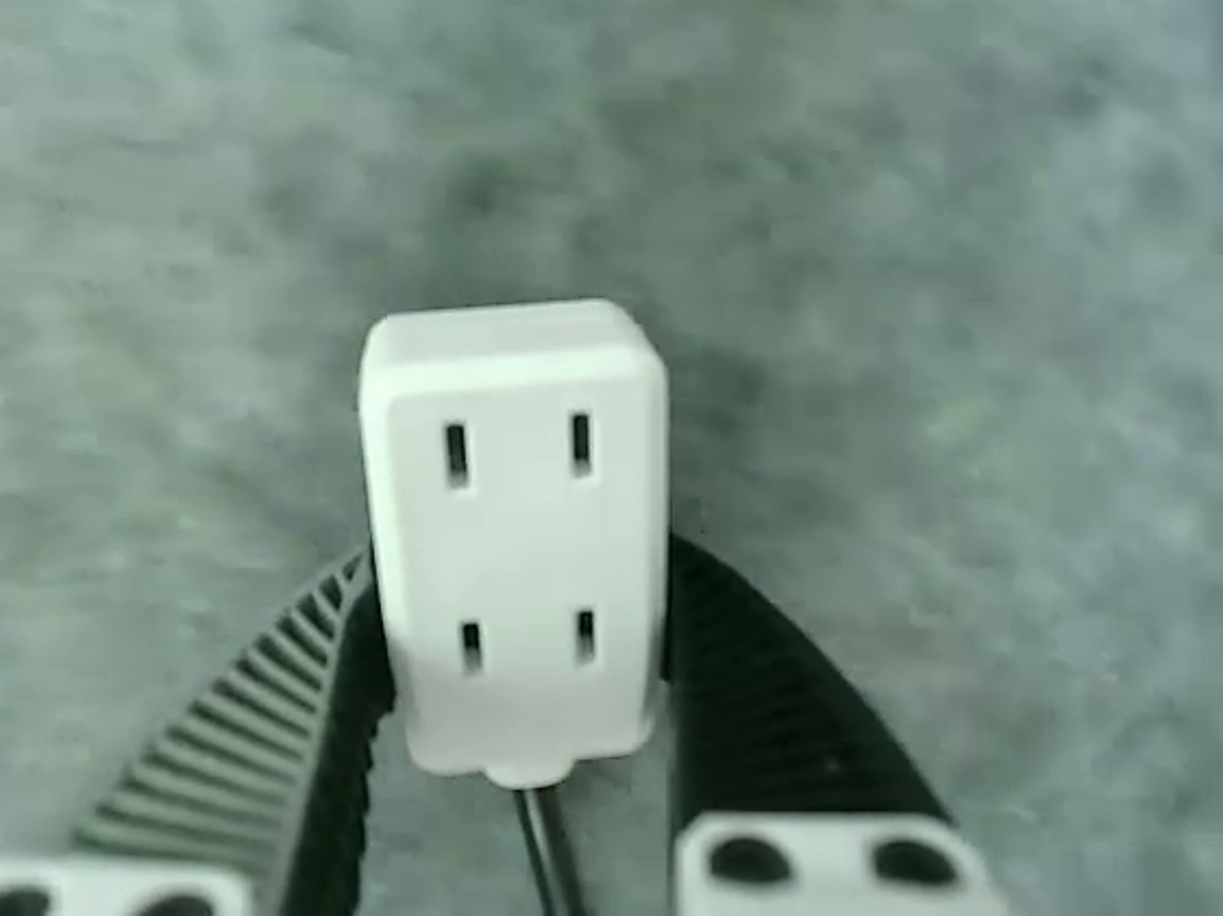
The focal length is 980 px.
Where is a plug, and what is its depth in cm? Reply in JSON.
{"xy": [514, 421], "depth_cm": 9.2}
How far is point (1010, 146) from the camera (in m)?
0.118
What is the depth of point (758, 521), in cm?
12.4
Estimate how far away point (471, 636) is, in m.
0.104
